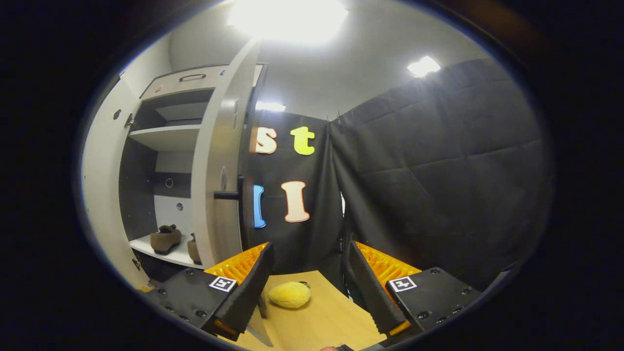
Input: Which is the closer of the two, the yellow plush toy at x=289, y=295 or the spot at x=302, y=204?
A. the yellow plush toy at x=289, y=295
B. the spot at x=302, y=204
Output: A
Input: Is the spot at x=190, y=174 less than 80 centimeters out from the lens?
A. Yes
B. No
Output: A
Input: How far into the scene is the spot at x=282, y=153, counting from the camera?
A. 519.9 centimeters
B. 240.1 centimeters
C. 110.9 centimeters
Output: C
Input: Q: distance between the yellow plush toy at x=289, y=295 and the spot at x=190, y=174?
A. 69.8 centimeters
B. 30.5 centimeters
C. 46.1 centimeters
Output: A
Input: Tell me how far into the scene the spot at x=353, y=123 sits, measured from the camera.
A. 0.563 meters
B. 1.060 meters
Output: B
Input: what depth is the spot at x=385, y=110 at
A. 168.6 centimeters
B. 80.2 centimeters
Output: B
